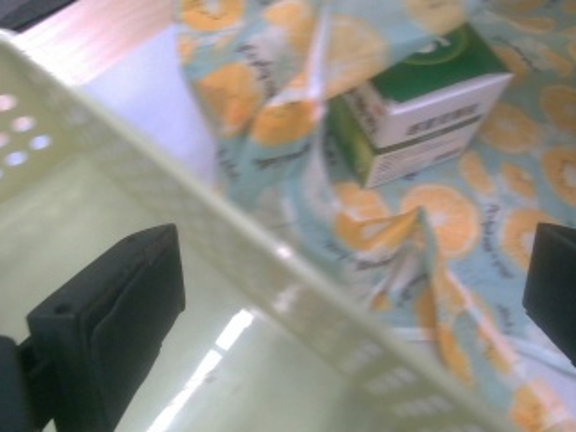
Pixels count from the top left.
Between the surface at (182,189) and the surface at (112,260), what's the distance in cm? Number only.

9.2

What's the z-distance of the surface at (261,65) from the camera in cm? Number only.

20.8

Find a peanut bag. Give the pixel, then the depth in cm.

Not found

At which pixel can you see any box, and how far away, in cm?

(423,108), 19.1 cm

